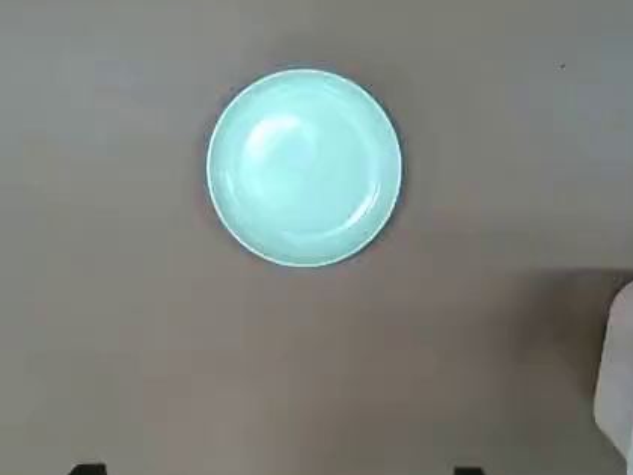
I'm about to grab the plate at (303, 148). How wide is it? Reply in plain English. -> From the image, the width of the plate at (303, 148) is estimated at 20.0 centimeters.
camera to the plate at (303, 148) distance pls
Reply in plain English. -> The photo places the plate at (303, 148) at a depth of 60.9 centimeters.
